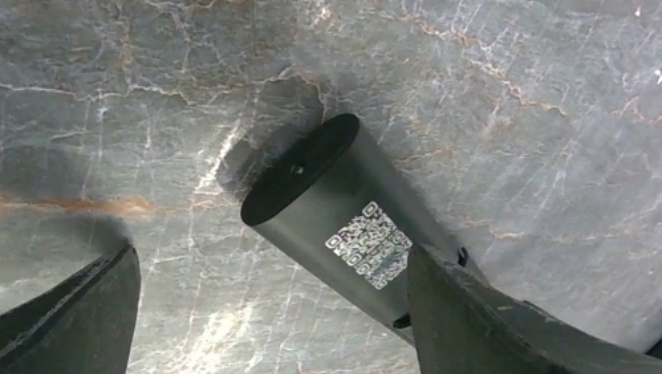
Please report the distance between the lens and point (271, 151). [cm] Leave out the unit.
15.2
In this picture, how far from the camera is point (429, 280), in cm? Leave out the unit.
12.9
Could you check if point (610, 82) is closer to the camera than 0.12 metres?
no
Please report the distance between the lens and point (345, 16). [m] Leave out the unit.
0.138
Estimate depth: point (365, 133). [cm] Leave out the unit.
15.3
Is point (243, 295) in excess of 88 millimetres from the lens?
yes
